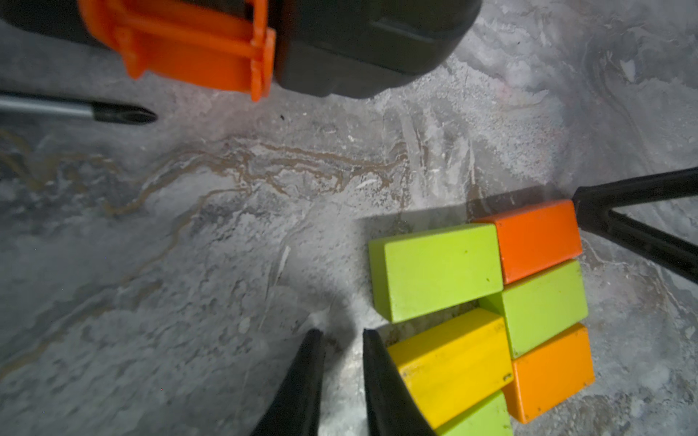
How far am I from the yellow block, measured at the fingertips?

Roughly 1.9 inches.

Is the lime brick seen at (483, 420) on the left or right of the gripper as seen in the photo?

From what I can see, right.

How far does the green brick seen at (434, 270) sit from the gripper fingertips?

Close to 1.8 inches.

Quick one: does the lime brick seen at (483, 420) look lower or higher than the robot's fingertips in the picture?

The lime brick seen at (483, 420) is lower in the picture.

